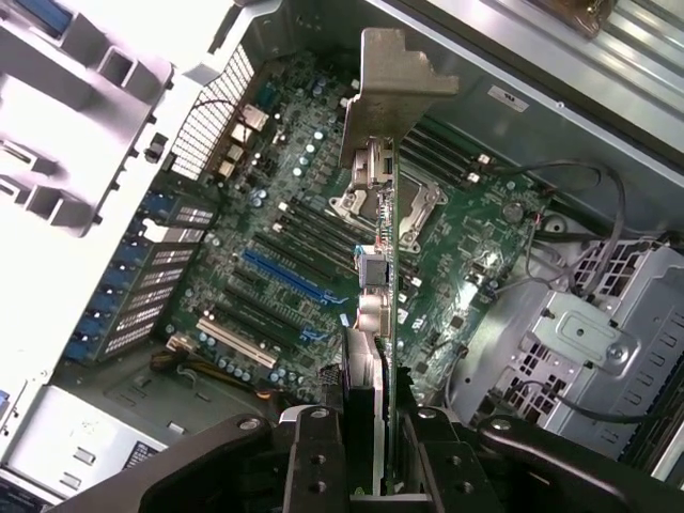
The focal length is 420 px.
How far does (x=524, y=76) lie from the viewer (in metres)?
0.270

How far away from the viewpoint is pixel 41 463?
11.19 inches

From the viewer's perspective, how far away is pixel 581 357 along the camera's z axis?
0.348m

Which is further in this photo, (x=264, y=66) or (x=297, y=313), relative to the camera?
(x=297, y=313)

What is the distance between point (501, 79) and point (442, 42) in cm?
4.5

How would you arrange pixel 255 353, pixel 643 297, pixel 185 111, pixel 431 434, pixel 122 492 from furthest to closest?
pixel 255 353, pixel 643 297, pixel 185 111, pixel 431 434, pixel 122 492

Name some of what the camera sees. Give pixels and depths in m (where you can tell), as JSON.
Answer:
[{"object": "motherboard", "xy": [471, 246], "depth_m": 0.423}, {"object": "gpu", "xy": [389, 266]}]

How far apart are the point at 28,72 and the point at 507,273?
468 mm

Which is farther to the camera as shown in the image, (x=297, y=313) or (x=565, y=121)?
(x=297, y=313)

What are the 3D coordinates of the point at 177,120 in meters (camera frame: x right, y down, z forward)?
(-0.105, -0.091, 0.269)

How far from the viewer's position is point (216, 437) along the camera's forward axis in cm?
9.6

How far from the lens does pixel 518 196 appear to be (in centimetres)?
42.2

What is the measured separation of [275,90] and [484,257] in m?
0.266

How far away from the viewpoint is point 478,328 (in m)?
0.433

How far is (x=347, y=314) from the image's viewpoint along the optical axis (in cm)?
42.4

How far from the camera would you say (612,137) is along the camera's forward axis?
0.907 ft

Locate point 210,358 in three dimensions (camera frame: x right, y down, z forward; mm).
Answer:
(-133, 98, 426)

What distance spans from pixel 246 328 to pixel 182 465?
344mm
